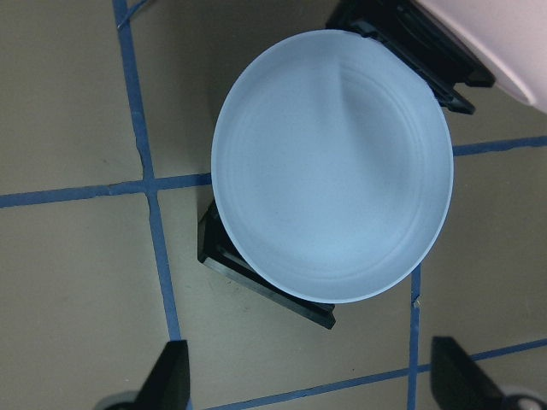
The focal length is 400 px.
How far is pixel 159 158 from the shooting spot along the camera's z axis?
0.322 meters

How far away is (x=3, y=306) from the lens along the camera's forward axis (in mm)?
331

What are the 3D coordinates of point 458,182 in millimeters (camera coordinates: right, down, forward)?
(176, -21, 383)

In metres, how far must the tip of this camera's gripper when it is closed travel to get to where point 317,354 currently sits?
0.265

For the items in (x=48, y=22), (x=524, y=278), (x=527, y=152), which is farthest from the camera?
(x=524, y=278)

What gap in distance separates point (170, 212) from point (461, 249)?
0.291 m

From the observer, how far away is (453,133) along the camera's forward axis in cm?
36.8

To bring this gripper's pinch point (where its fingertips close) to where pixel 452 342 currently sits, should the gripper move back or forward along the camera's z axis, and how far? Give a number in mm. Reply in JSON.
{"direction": "back", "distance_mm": 21}

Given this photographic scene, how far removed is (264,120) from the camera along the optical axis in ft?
0.991

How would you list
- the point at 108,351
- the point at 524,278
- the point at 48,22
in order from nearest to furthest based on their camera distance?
the point at 48,22 < the point at 108,351 < the point at 524,278

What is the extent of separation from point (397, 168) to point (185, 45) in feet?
0.652

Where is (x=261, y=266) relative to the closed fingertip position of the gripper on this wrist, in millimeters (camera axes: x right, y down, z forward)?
(-23, -13, 128)

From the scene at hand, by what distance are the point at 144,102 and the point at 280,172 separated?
0.393 feet

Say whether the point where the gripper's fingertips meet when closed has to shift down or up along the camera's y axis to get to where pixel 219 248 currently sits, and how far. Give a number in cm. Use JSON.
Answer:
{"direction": "up", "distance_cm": 2.6}

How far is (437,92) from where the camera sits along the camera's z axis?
0.304m

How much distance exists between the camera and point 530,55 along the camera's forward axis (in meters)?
0.195

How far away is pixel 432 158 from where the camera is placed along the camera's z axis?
32.9 centimetres

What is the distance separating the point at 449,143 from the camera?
322 millimetres

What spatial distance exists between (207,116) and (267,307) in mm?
187

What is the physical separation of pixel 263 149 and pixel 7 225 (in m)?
0.213

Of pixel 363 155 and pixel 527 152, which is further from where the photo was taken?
pixel 527 152

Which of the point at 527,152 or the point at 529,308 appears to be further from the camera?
the point at 529,308

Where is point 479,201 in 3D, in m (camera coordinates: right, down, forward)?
(0.201, -0.003, 0.393)

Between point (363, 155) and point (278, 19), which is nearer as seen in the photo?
point (278, 19)

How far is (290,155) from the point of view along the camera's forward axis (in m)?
0.318

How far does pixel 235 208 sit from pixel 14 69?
0.189 m

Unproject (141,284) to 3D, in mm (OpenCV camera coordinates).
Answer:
(-120, 70, 349)
